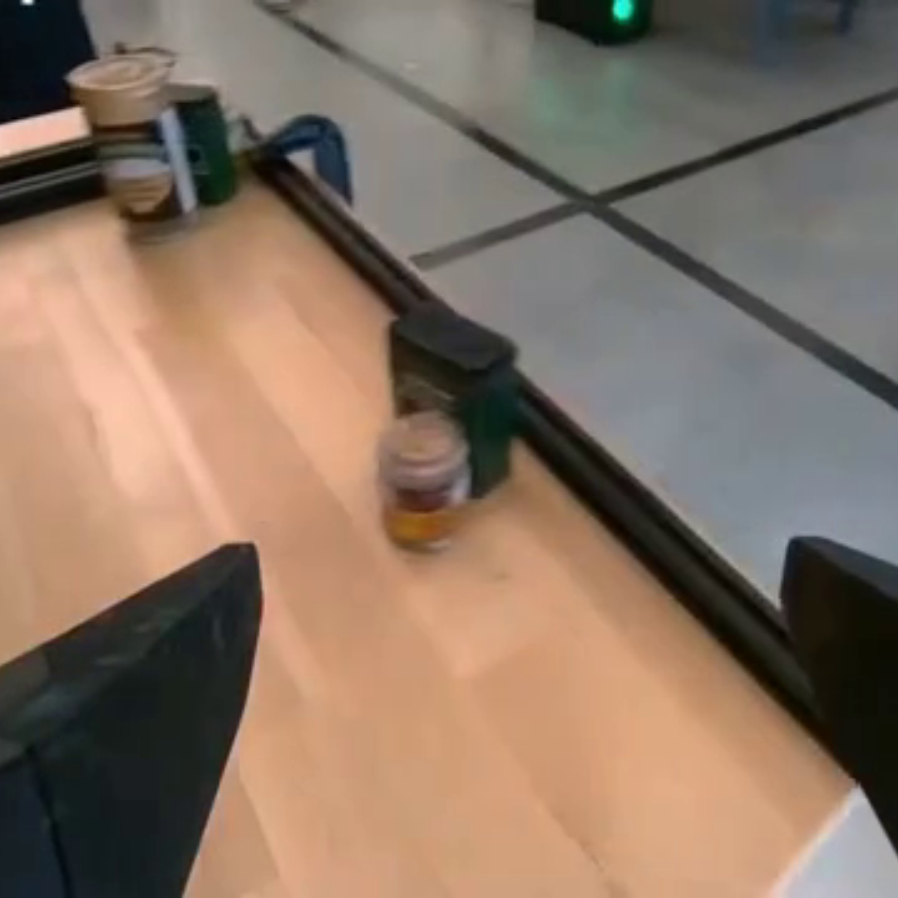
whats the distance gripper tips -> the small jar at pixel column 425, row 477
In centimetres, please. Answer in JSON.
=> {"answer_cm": 24.0}
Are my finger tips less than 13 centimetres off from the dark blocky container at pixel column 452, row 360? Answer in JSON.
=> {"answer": false}
